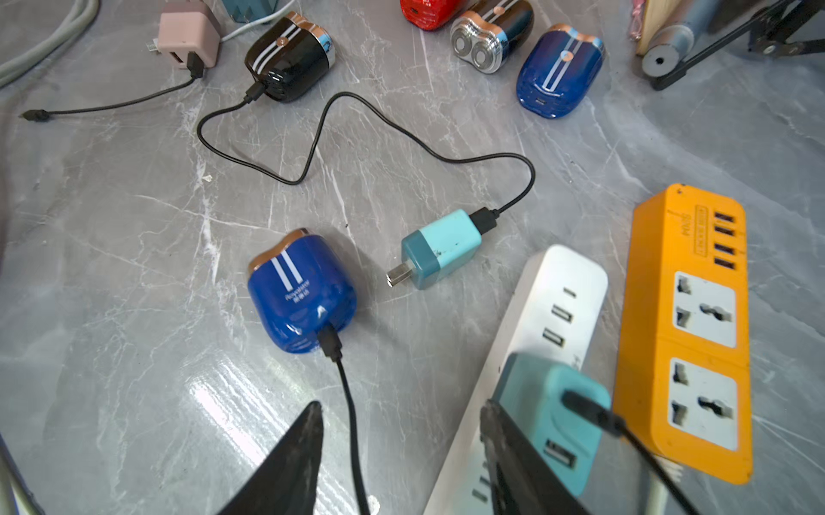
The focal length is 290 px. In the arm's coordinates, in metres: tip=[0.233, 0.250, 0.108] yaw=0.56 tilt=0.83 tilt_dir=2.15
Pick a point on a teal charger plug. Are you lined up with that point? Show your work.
Teal charger plug: at (442, 245)
Spot straight below the gripper: (407, 394)
Offset right in the picture ≈ 0.021 m
Offset up in the picture ≈ 0.079 m
Picture right, in the arm's axes = (cos(yaw), sin(yaw)) = (cos(0.56), sin(0.56)) = (0.847, 0.531)
Picture up, in the arm's axes = (-sin(yaw), cos(yaw)) = (-0.531, 0.847)
Move = offset right × picture right + offset up × picture up = 0.021 × (0.847, 0.531) + 0.079 × (-0.531, 0.847) = (-0.024, 0.078) m
Goal = tip + move = (0.233, 0.250) + (-0.024, 0.078) = (0.209, 0.328) m
Length of the move = √((-0.024)² + 0.078²) = 0.082 m
Lined up (within 0.02 m)? 0.082 ≥ 0.02, so no
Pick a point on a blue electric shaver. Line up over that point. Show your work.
Blue electric shaver: at (563, 65)
Spot straight below the gripper: (407, 394)
Offset right in the picture ≈ 0.123 m
Offset up in the picture ≈ 0.226 m
Picture right, in the arm's axes = (cos(yaw), sin(yaw)) = (cos(0.56), sin(0.56)) = (0.847, 0.531)
Picture up, in the arm's axes = (-sin(yaw), cos(yaw)) = (-0.531, 0.847)
Move = offset right × picture right + offset up × picture up = 0.123 × (0.847, 0.531) + 0.226 × (-0.531, 0.847) = (-0.016, 0.257) m
Goal = tip + move = (0.233, 0.250) + (-0.016, 0.257) = (0.217, 0.507) m
Length of the move = √((-0.016)² + 0.257²) = 0.257 m
Lined up before the move (within 0.02 m)? 0.257 ≥ 0.02, so no
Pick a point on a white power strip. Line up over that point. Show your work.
White power strip: at (548, 324)
Spot straight below the gripper: (407, 394)
Offset right in the picture ≈ 0.079 m
Offset up in the picture ≈ 0.037 m
Picture right, in the arm's axes = (cos(yaw), sin(yaw)) = (cos(0.56), sin(0.56)) = (0.847, 0.531)
Picture up, in the arm's axes = (-sin(yaw), cos(yaw)) = (-0.531, 0.847)
Move = offset right × picture right + offset up × picture up = 0.079 × (0.847, 0.531) + 0.037 × (-0.531, 0.847) = (0.047, 0.073) m
Goal = tip + move = (0.233, 0.250) + (0.047, 0.073) = (0.280, 0.323) m
Length of the move = √(0.047² + 0.073²) = 0.087 m
Lined up before the move (within 0.02 m)? 0.087 ≥ 0.02, so no
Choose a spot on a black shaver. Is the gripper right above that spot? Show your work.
Black shaver: at (290, 58)
Spot straight below the gripper: (407, 394)
Offset right in the picture ≈ -0.097 m
Offset up in the picture ≈ 0.238 m
Picture right, in the arm's axes = (cos(yaw), sin(yaw)) = (cos(0.56), sin(0.56)) = (0.847, 0.531)
Picture up, in the arm's axes = (-sin(yaw), cos(yaw)) = (-0.531, 0.847)
Move = offset right × picture right + offset up × picture up = -0.097 × (0.847, 0.531) + 0.238 × (-0.531, 0.847) = (-0.209, 0.150) m
Goal = tip + move = (0.233, 0.250) + (-0.209, 0.150) = (0.024, 0.400) m
Length of the move = √((-0.209)² + 0.150²) = 0.257 m
Lined up (within 0.02 m)? 0.257 ≥ 0.02, so no
